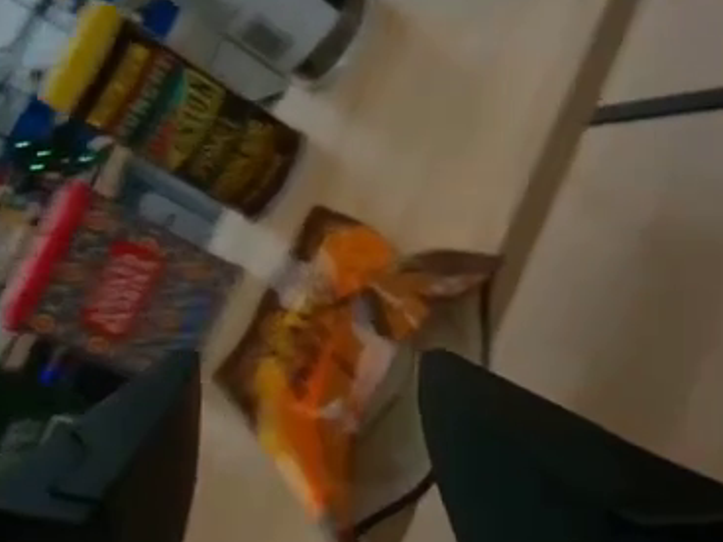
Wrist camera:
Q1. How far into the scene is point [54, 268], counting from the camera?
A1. Approx. 224 mm

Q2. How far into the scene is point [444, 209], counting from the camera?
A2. Approx. 188 mm

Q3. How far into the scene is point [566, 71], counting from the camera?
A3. Approx. 175 mm

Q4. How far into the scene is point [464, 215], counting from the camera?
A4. Approx. 180 mm

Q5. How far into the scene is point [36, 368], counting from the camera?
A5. Approx. 231 mm

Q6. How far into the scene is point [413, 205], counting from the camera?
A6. Approx. 201 mm

